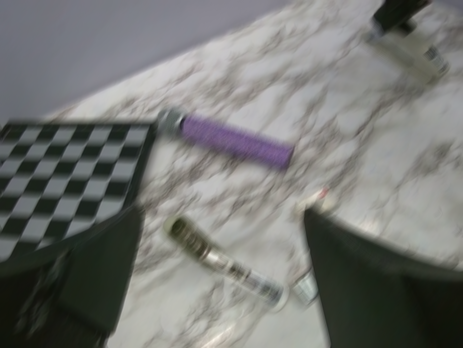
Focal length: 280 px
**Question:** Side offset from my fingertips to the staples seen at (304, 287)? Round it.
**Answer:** 9 centimeters right

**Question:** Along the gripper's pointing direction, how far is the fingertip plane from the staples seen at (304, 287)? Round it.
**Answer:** 4 centimeters

